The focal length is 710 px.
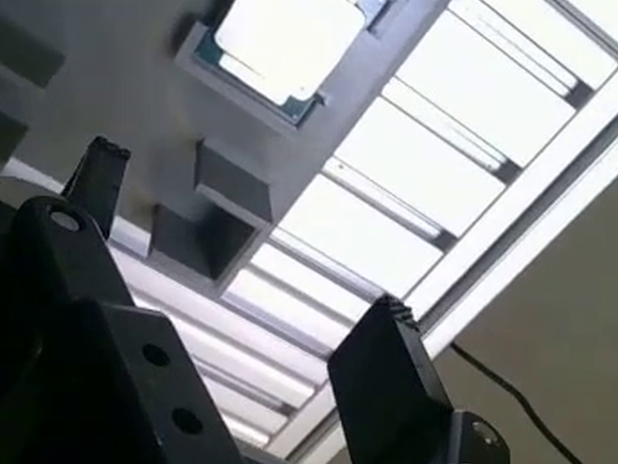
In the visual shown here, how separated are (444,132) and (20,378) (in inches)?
9.52

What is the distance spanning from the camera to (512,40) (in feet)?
0.944

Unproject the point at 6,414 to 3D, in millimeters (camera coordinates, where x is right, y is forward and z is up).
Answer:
(-39, 86, -23)

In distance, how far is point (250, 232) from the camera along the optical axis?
0.867 feet

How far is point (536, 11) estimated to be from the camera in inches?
11.17

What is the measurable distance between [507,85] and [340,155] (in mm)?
71

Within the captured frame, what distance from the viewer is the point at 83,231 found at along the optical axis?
0.339 feet

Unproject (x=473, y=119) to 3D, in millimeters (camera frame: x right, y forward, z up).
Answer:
(66, 301, 45)

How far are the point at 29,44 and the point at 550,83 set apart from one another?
0.203m

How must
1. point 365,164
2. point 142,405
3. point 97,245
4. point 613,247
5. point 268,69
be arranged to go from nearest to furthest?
point 142,405 → point 97,245 → point 268,69 → point 365,164 → point 613,247

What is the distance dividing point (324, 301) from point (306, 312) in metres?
0.010

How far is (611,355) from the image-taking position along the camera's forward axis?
1.188m

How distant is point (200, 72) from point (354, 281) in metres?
0.125

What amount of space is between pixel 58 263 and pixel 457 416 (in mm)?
72

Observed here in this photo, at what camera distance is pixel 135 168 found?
0.935ft

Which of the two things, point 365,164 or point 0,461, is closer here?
point 0,461

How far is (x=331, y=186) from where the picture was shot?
307 millimetres

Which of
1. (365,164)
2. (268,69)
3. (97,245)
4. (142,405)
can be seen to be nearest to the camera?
(142,405)

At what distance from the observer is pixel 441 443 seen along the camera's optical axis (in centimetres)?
12.0

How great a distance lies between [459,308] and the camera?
343 millimetres

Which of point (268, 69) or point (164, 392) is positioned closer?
point (164, 392)

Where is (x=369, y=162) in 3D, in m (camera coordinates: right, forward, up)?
(0.024, 0.304, 0.028)

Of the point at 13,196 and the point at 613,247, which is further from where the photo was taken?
the point at 613,247
